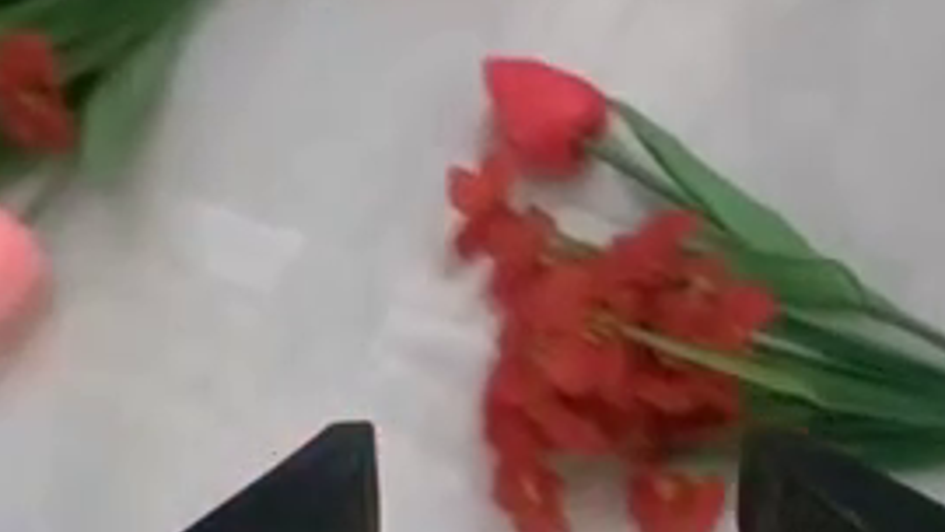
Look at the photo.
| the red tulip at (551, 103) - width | 4 cm |
